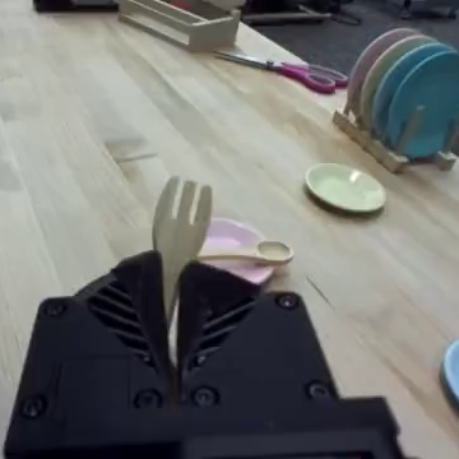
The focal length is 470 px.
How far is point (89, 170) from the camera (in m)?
0.450
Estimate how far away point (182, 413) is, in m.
0.112
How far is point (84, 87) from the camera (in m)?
0.594
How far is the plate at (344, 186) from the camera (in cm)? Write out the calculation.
Physical span ≈ 7.7 cm
Edge pixels: (307, 175), (384, 201)
Apparent span = √((384 - 307)² + (201 - 175)²) = 81 px
Depth = focal length × physical span / apparent span = 470 × 7.7 / 81 = 44.7 cm
